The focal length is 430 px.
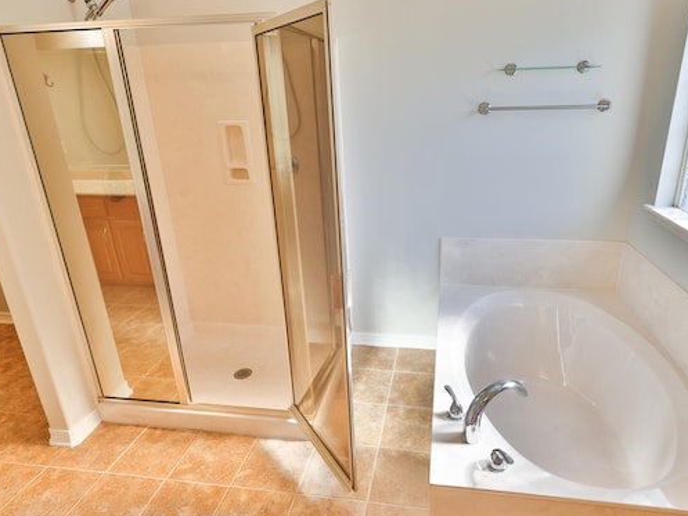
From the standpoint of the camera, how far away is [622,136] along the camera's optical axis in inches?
79.5

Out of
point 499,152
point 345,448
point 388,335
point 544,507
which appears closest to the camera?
point 544,507

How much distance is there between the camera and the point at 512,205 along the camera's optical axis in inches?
89.6

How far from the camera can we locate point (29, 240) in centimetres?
188

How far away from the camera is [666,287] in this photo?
175 cm

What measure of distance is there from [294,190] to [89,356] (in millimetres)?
1289

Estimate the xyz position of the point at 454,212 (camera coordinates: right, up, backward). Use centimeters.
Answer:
(62, 26, -237)

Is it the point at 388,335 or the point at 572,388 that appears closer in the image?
the point at 572,388

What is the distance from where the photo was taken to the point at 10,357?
288 centimetres

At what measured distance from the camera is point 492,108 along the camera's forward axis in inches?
82.7

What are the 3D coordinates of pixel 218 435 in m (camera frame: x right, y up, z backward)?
(-0.59, -0.84, -2.15)

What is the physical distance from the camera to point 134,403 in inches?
88.1

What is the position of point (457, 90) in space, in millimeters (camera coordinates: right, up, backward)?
(579, 849, -2132)

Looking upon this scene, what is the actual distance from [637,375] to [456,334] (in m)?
0.76

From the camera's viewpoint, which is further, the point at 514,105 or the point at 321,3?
the point at 514,105

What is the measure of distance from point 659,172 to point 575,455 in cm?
129

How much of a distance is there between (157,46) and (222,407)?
193 centimetres

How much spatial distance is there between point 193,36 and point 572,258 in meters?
2.38

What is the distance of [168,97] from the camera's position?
2.51 meters

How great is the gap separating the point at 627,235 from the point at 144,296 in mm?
2496

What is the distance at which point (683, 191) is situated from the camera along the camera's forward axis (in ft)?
5.85

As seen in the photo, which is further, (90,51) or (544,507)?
(90,51)

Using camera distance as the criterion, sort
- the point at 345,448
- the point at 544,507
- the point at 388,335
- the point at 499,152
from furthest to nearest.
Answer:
1. the point at 388,335
2. the point at 499,152
3. the point at 345,448
4. the point at 544,507
